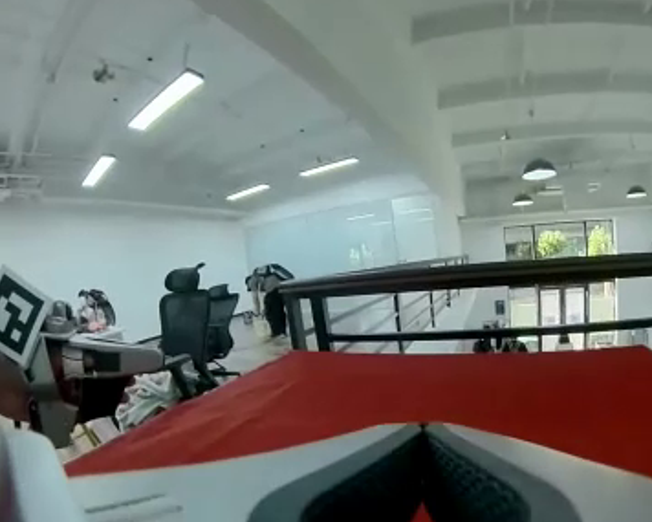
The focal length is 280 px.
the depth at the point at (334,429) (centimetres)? About 49.6 cm from the camera.
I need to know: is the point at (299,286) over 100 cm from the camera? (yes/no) Yes
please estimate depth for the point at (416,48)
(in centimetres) I'd say 304.3 cm.
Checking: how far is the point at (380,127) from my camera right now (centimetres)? Roughly 225.1 cm.
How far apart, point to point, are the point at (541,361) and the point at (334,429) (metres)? The distance is about 0.548 m.
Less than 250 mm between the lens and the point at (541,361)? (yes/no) No
